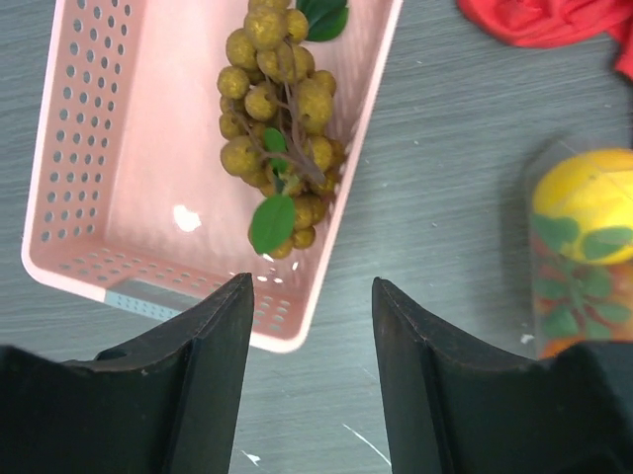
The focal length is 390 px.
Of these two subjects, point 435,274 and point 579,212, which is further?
point 435,274

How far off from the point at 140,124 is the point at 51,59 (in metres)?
0.091

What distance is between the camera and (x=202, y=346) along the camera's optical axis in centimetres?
8.2

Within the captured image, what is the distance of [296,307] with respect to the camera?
319 mm

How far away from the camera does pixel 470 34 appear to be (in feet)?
0.996

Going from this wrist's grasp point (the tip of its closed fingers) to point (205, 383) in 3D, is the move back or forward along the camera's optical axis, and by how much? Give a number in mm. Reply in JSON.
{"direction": "back", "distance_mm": 66}

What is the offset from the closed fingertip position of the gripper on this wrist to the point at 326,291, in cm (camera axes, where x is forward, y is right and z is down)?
(19.5, 1.1, 3.0)

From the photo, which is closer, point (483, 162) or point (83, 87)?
point (83, 87)

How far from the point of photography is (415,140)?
319mm

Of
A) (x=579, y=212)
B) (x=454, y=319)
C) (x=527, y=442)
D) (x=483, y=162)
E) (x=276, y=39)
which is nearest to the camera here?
(x=527, y=442)

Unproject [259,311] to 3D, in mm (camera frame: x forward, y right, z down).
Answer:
(302, -45, 57)

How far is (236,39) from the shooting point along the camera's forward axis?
0.248m

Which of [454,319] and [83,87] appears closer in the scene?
[83,87]

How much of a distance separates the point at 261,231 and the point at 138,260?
0.165 meters

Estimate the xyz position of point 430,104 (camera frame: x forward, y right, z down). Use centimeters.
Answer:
(31.4, 9.2, -11.0)

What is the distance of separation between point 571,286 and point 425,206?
120 millimetres

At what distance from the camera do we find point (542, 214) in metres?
0.275

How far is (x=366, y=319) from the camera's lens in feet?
1.136

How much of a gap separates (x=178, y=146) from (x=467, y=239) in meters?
0.259

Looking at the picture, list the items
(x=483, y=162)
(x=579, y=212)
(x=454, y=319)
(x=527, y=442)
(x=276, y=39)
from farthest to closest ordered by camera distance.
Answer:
(x=454, y=319) → (x=483, y=162) → (x=579, y=212) → (x=276, y=39) → (x=527, y=442)

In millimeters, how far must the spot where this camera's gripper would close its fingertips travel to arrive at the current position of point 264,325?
145

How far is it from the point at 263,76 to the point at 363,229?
0.147 meters

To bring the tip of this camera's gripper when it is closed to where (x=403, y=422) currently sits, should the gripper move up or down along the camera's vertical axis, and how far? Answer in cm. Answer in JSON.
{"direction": "down", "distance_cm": 2.8}

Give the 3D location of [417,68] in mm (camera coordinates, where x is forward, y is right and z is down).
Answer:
(310, 81, -137)

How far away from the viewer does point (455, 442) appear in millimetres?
65

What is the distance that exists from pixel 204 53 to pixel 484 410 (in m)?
0.339

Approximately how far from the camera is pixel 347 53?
0.309 meters
